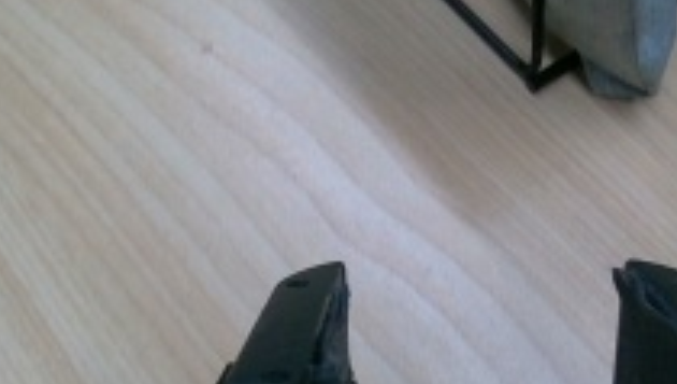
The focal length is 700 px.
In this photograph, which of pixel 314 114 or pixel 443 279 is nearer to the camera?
pixel 443 279

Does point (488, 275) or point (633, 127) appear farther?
point (633, 127)

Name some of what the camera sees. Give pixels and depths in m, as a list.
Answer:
- rack [536, 11]: 0.203 m

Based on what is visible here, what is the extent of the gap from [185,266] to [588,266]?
0.349 feet

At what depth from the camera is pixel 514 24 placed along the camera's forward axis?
0.231 meters

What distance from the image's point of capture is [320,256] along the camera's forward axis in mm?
182

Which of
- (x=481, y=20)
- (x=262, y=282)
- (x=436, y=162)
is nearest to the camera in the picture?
(x=262, y=282)

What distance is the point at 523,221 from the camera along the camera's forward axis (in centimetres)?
19.2

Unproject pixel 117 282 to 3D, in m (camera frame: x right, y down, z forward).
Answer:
(-0.052, 0.022, 0.174)

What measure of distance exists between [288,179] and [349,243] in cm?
2.5

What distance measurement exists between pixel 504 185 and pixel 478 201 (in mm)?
10

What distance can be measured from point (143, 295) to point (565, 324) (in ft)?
0.349

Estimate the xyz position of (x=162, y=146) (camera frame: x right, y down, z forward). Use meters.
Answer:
(-0.046, -0.011, 0.196)

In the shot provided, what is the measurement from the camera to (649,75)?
0.205 m

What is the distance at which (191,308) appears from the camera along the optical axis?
0.172m

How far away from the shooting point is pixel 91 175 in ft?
0.621

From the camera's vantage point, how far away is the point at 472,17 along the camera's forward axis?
0.226 meters

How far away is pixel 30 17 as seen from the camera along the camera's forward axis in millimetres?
214
